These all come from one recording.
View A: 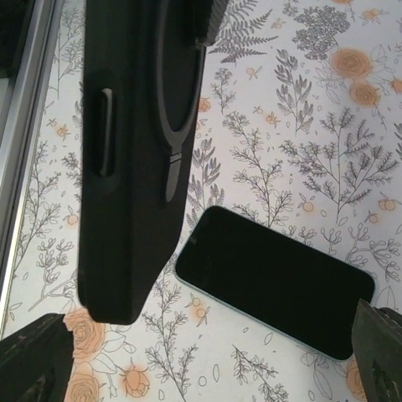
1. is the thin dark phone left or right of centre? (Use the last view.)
Right
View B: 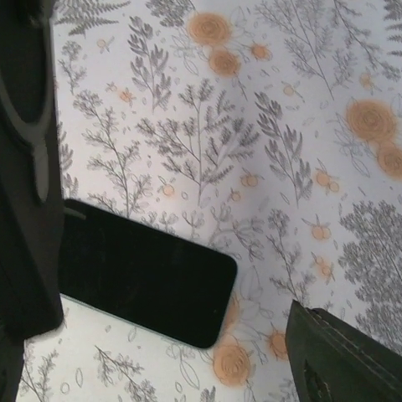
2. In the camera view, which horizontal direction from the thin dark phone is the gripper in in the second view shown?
Right
